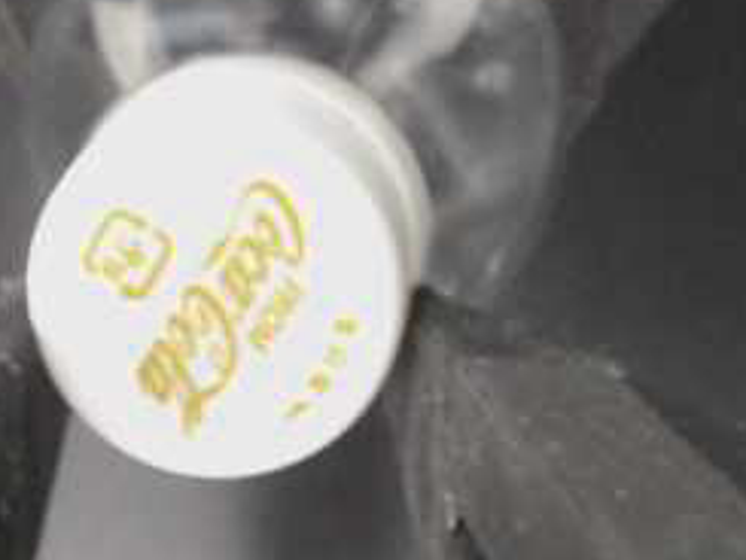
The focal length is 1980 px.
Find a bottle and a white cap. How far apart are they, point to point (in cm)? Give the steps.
Bottle: pixel (296, 80), depth ≈ 15.4 cm
White cap: pixel (229, 254), depth ≈ 14.9 cm
Gap in the image plane ≈ 1.5 cm
Depth gap = 15.4 - 14.9 = 0.5 cm
Distance = √(gap in the image plane² + depth gap²) = √(1.5² + 0.5²) = 1.6 cm
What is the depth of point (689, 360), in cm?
36.0
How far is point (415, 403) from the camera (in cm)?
15.5
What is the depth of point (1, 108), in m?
0.365
